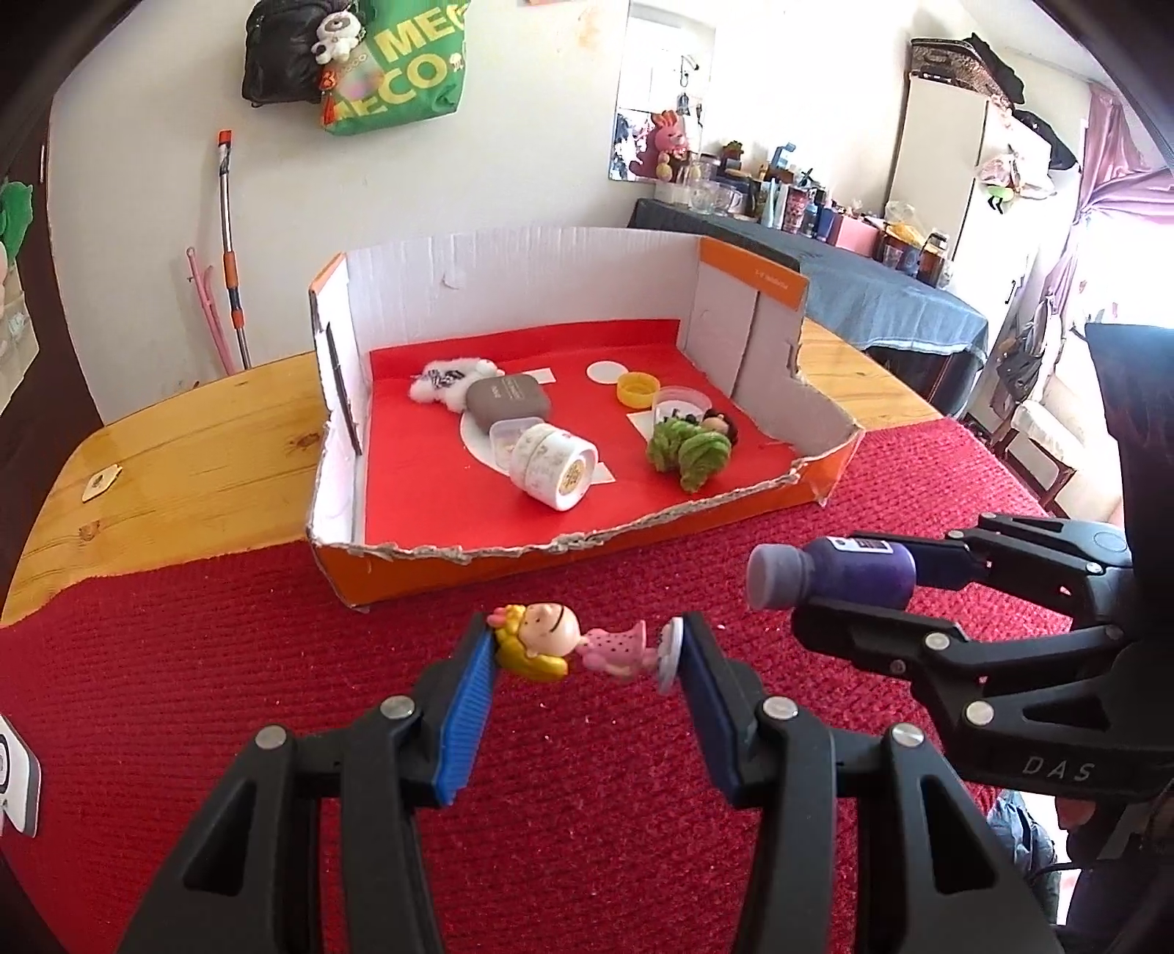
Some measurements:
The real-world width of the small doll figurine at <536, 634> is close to 0.022 m.
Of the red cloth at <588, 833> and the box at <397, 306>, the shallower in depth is the red cloth.
